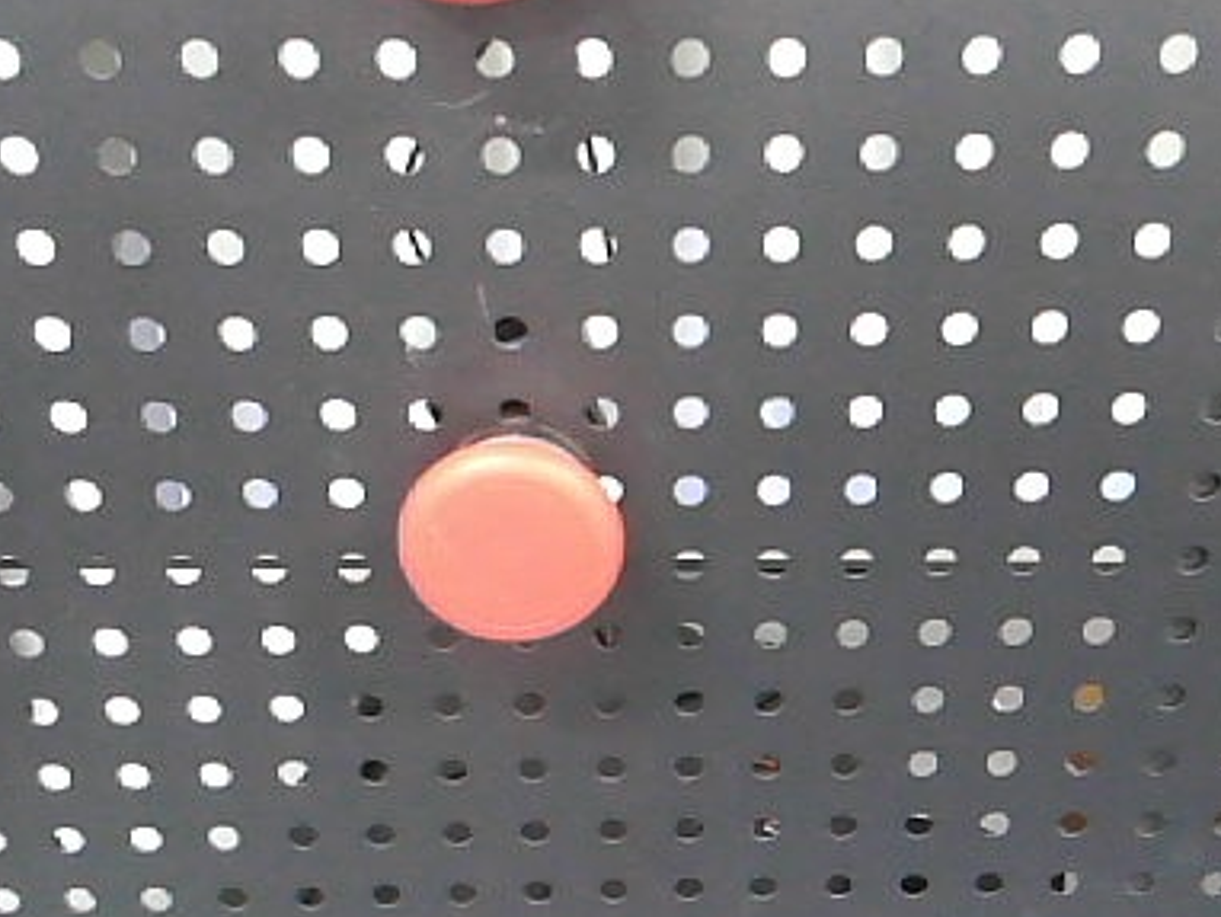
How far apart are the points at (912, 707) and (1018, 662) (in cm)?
2.2
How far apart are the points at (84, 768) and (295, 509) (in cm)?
7.5
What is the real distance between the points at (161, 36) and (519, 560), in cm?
10.3
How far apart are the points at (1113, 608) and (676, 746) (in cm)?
9.0
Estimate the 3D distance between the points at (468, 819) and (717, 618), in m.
0.069
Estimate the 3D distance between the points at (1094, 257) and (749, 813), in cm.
13.1
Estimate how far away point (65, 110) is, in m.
0.258
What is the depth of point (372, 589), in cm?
29.8
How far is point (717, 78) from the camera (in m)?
0.256
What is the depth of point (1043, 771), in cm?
32.0
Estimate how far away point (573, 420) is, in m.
0.283
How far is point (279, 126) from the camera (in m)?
0.258
